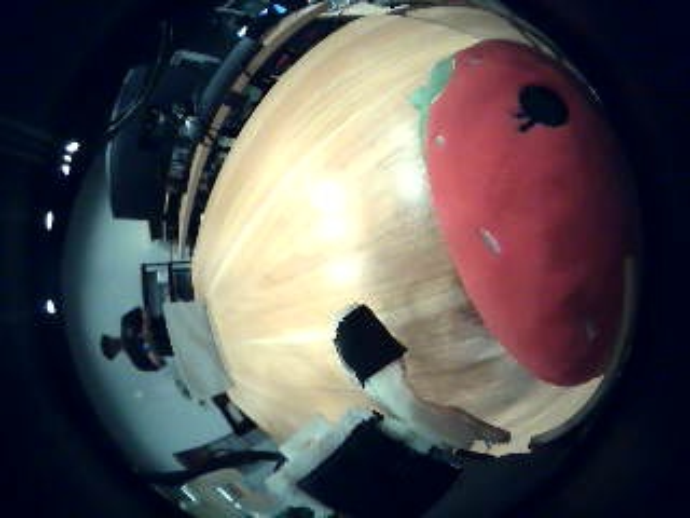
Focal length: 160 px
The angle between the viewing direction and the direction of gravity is 33°.
